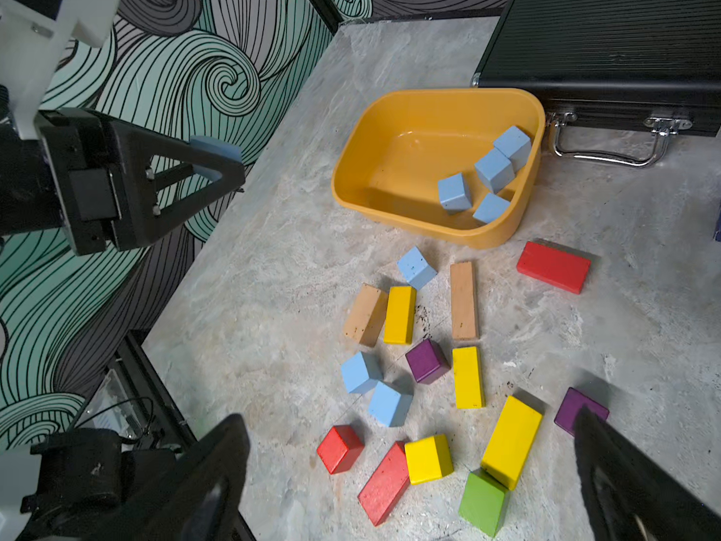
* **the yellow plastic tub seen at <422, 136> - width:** 172 mm
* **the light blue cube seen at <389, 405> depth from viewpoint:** 317 mm
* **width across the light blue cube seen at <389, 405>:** 37 mm
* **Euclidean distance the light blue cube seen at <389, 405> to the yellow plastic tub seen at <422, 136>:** 325 mm
